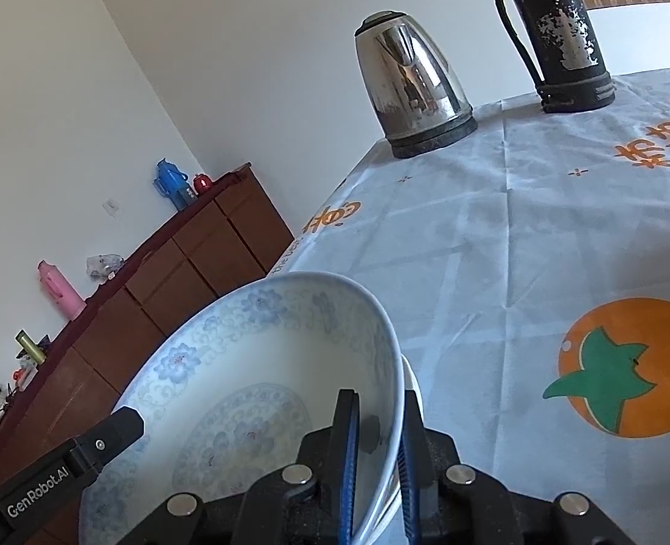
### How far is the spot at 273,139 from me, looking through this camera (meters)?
Roughly 2.268 m from the viewpoint.

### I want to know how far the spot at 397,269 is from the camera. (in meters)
Roughly 0.322 m from the viewpoint.

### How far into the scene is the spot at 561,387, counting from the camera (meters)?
It's 0.154 m away.

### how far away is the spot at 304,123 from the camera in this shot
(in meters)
It's about 2.122 m away.

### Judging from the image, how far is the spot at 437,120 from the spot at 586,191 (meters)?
approx 0.333 m

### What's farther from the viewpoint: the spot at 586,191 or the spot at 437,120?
The farther one is the spot at 437,120.

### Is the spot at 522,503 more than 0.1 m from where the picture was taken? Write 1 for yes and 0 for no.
0

